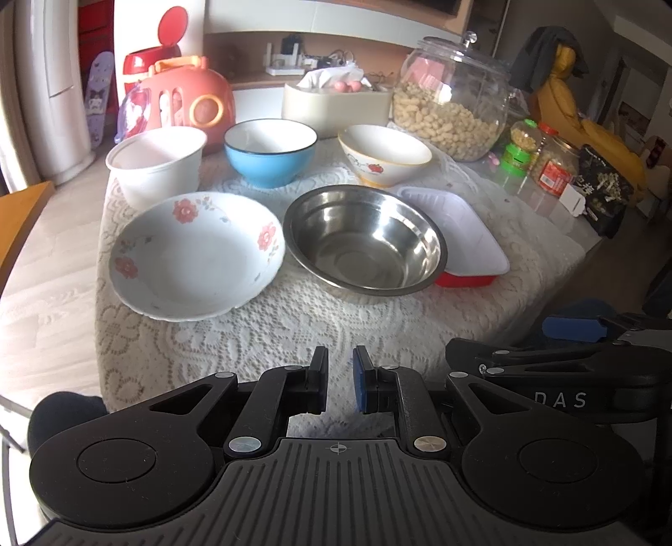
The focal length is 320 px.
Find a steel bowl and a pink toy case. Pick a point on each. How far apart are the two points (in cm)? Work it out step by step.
Steel bowl: pixel (363, 239), depth ≈ 37.9 cm
Pink toy case: pixel (185, 105), depth ≈ 39.7 cm
Gap in the image plane ≈ 35.1 cm
Depth gap = 39.7 − 37.9 = 1.8 cm
Straight-line distance = √(gap in the image plane² + depth gap²) = √(35.1² + 1.8²) = 35.1 cm
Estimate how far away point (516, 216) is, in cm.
51.5
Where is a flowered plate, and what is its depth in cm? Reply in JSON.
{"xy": [192, 255], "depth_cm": 32.2}
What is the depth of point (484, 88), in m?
0.516
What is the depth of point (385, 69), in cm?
193.2
